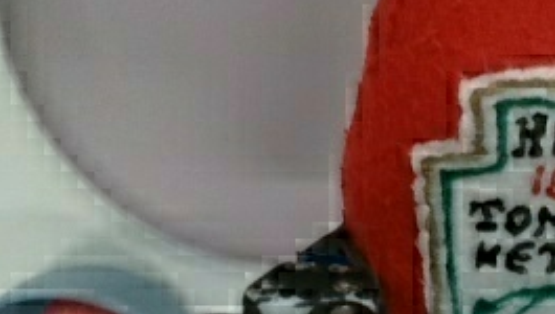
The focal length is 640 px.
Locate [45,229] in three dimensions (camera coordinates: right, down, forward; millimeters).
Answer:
(-102, 32, 300)

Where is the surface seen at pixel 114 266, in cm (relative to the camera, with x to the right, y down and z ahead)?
(-7.1, 4.8, 29.6)

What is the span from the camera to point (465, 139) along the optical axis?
0.138m

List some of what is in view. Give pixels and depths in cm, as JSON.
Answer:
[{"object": "ketchup", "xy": [491, 84], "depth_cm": 13.4}]

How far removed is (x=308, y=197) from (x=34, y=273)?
0.127 m

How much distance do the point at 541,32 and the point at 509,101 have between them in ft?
0.053

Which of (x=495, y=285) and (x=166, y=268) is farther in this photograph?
(x=166, y=268)

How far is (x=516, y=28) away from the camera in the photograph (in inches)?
5.22

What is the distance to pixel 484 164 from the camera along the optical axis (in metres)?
0.137

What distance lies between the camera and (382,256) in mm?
150

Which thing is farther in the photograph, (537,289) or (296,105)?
(296,105)

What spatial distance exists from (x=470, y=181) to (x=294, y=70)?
14.6 cm

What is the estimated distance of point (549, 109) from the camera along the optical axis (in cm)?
13.2

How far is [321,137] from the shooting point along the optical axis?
0.275 m

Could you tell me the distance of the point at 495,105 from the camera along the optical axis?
0.135 meters

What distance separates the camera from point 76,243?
29.8 centimetres

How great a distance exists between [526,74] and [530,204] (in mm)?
28

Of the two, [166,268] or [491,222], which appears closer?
[491,222]
